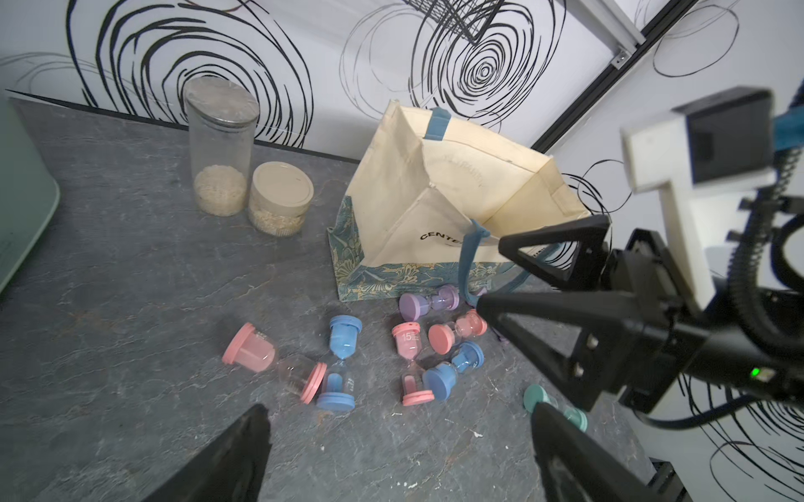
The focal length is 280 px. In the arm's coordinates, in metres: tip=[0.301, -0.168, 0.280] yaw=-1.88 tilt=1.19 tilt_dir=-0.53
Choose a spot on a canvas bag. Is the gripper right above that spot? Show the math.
Canvas bag: at (442, 175)
Where the gripper would land: (268, 464)
Error right in the picture ≈ 0.153 m
Error up in the picture ≈ 0.365 m
Picture right, in the arm's axes = (cos(yaw), sin(yaw)) = (cos(-1.88), sin(-1.88)) = (-0.304, -0.953)
Picture up, in the arm's axes = (-sin(yaw), cos(yaw)) = (0.953, -0.304)
Move = error right * picture right + error up * picture up = 0.153 * (-0.304, -0.953) + 0.365 * (0.953, -0.304) = (0.301, -0.257) m
New position = tip + move = (0.301, -0.168) + (0.301, -0.257) = (0.602, -0.425) m
Distance to move = sqrt(0.301^2 + (-0.257)^2) = 0.396 m
Lined up (within 0.02 m)? 0.396 >= 0.02, so no
